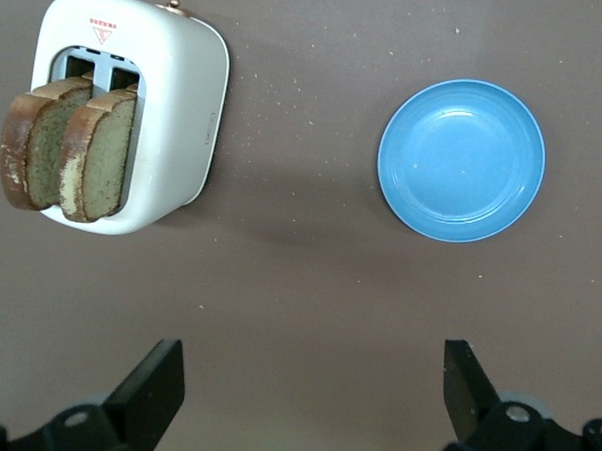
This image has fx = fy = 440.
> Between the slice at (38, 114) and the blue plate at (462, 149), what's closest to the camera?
slice
